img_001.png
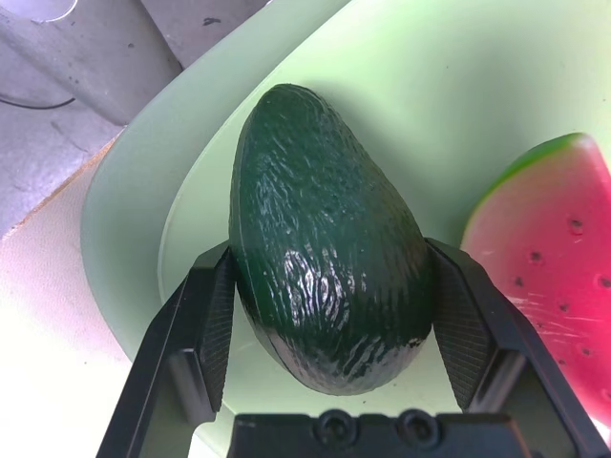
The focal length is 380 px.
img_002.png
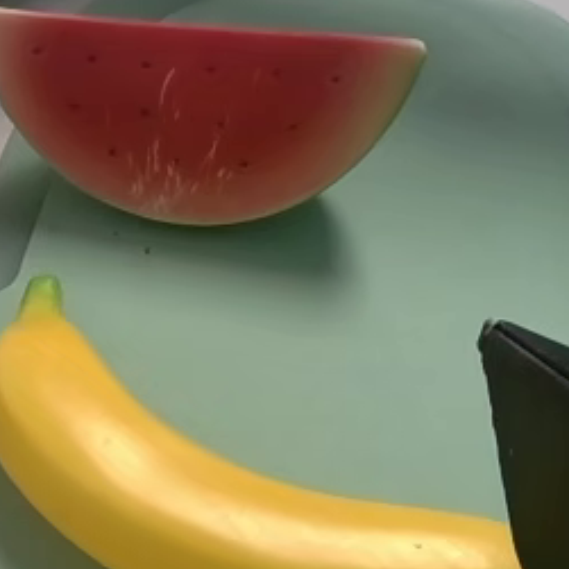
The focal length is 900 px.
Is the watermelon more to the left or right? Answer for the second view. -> Left
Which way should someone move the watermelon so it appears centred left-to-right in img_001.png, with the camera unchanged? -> Left
